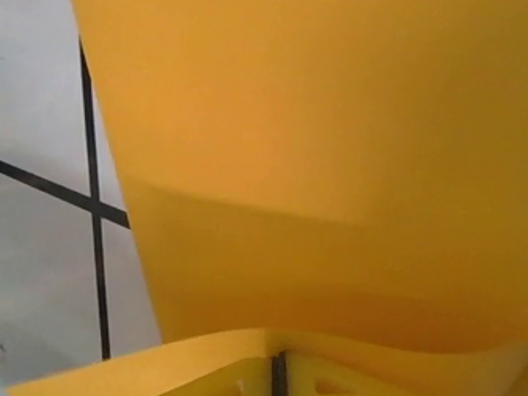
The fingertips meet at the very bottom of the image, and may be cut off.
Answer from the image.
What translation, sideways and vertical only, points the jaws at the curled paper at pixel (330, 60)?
8 millimeters to the right and 44 millimeters up
